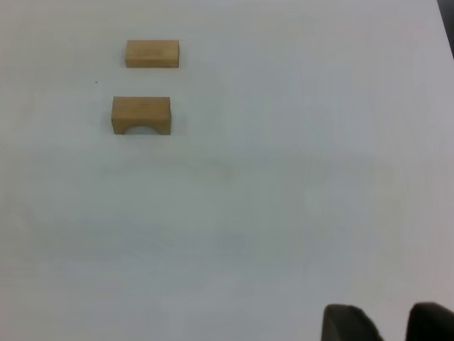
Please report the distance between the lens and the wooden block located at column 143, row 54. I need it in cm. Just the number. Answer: 64.4
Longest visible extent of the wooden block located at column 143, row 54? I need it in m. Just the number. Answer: 0.065
